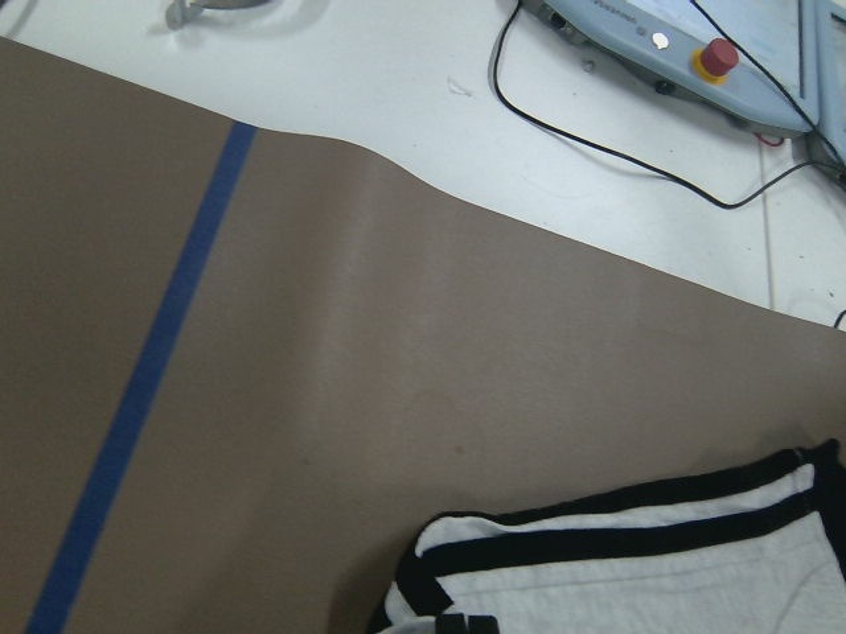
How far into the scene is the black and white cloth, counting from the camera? 0.278m
